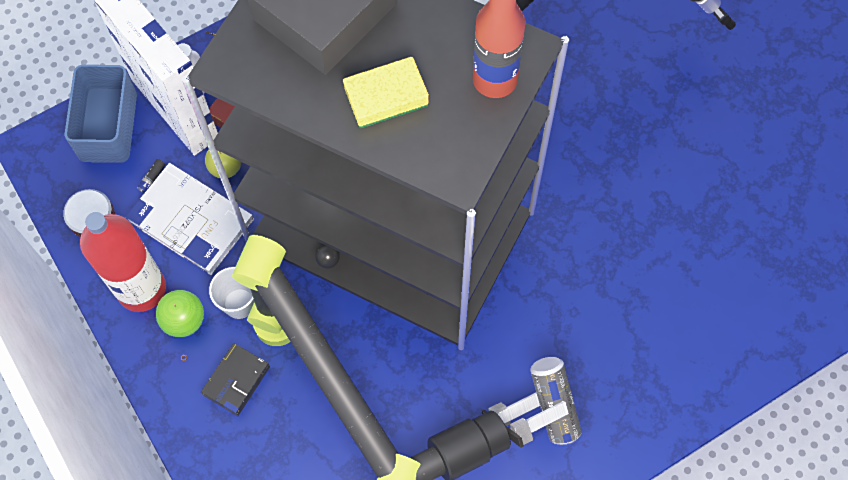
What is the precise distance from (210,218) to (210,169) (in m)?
0.089

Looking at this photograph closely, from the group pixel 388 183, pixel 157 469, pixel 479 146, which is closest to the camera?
pixel 479 146

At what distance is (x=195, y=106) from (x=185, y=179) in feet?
1.768

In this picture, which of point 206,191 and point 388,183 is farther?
point 206,191

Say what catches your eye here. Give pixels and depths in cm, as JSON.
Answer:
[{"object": "bottle", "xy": [122, 261], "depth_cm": 190.6}, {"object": "box", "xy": [156, 68], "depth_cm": 197.1}]

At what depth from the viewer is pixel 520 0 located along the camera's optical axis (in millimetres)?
1997

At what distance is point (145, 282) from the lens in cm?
202.2

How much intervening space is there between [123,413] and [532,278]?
0.987 meters

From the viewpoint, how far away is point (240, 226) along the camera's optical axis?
2074mm

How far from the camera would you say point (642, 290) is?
2125mm

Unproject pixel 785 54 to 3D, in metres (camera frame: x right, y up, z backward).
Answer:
(0.684, 0.351, -2.294)

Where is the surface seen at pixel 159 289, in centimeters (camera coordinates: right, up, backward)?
(-45.7, -8.6, -209.5)

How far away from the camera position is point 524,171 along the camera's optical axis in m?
1.980

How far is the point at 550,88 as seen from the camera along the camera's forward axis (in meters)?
2.272

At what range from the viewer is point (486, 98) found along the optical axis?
1589 millimetres

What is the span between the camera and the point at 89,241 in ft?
6.157

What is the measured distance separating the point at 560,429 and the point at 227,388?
56.3 centimetres

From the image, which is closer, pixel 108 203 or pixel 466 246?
pixel 466 246
